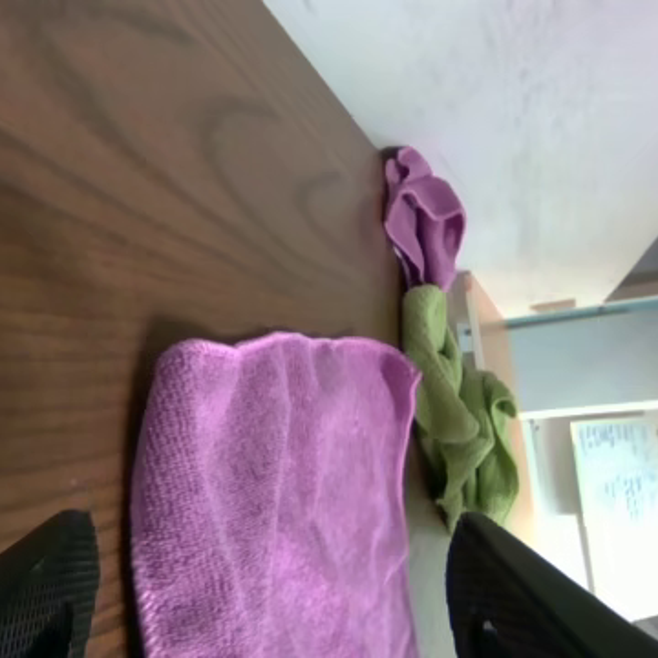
**In the end effector's frame, what is the left/right and up/down move toward the cloth at (269, 540)?
A: right by 0.1 cm, down by 8.4 cm B: right by 0.1 cm, up by 8.4 cm**
A

**What is the forward (approach-axis) distance from the jaw tips to the cloth at (269, 540)?
A: 3.9 cm B: 17.5 cm C: 8.2 cm D: 37.1 cm**
C

